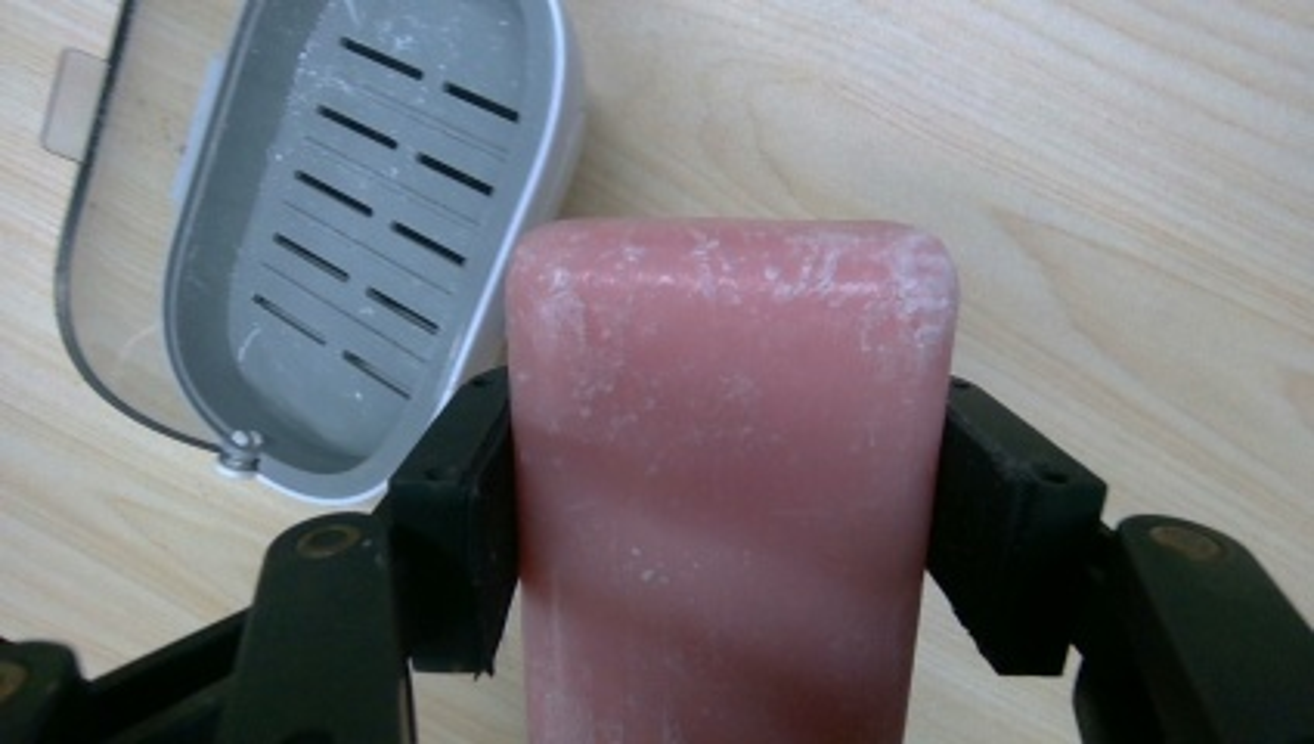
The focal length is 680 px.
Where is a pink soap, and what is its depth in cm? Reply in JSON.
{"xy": [732, 345], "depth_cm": 7.2}
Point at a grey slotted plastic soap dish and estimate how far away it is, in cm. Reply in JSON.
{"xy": [385, 147], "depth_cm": 15.6}
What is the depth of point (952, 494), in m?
0.08
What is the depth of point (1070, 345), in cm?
17.7
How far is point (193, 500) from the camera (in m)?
0.21
